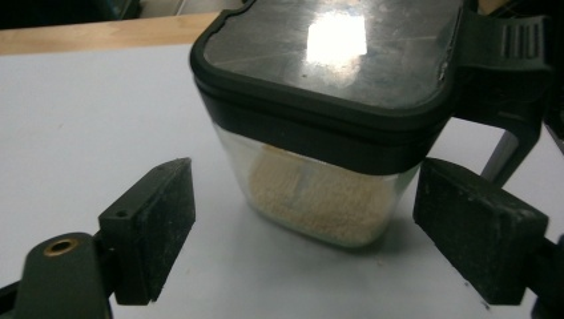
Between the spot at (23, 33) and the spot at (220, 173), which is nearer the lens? the spot at (220, 173)
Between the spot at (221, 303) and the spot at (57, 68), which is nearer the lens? the spot at (221, 303)
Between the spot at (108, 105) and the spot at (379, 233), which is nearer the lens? the spot at (379, 233)
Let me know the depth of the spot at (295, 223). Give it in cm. 13.0 cm
